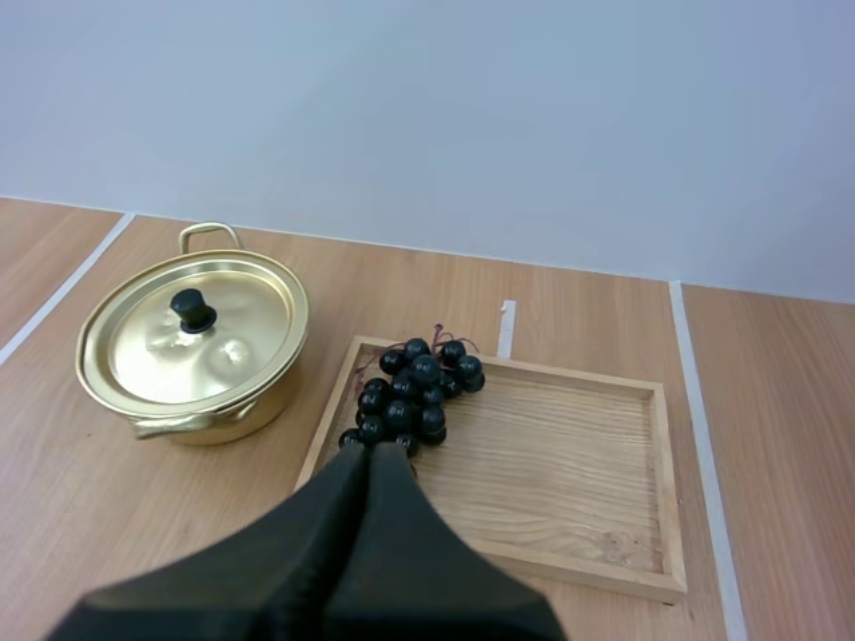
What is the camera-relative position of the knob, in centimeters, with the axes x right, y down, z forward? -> (-17.5, -0.6, 38.2)
